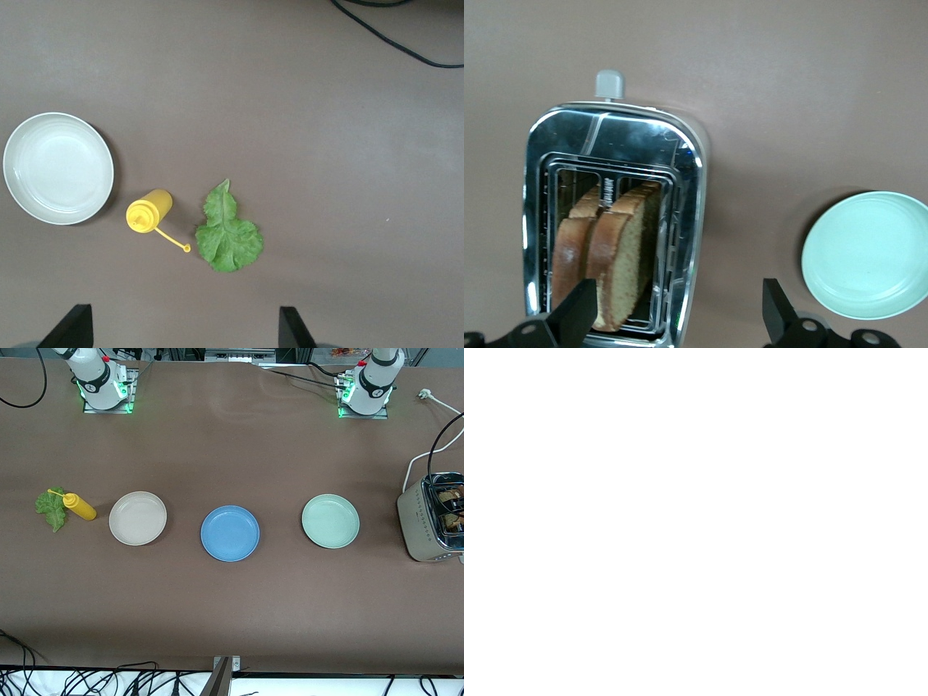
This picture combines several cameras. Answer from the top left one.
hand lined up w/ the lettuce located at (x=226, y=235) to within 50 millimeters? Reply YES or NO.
NO.
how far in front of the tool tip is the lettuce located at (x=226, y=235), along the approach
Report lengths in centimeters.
About 40.7 centimeters.
